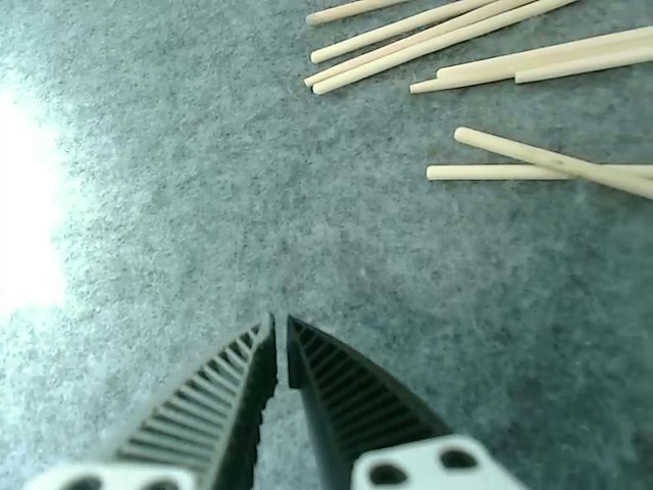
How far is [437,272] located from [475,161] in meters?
0.048

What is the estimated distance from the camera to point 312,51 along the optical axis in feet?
0.755

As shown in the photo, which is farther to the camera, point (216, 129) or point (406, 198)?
point (216, 129)

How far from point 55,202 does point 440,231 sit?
197 mm

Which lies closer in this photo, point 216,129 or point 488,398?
point 488,398

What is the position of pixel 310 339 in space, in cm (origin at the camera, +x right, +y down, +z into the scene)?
(-0.3, 2.4, 11.7)

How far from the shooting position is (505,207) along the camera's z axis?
170 millimetres

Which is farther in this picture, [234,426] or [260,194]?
[260,194]

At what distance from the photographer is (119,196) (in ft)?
0.753

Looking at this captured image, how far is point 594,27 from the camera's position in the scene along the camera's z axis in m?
0.186

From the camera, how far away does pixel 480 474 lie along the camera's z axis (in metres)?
0.071

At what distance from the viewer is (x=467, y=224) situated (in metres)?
0.171

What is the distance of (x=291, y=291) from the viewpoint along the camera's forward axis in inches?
7.16

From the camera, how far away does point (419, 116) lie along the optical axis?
196 mm

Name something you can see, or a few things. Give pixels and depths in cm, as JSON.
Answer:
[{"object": "chopsticks", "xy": [480, 31], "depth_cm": 19.9}]

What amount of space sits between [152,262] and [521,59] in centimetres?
17.8

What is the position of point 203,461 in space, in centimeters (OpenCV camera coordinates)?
(-2.1, 3.7, 7.9)

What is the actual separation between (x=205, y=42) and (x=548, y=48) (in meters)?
0.175
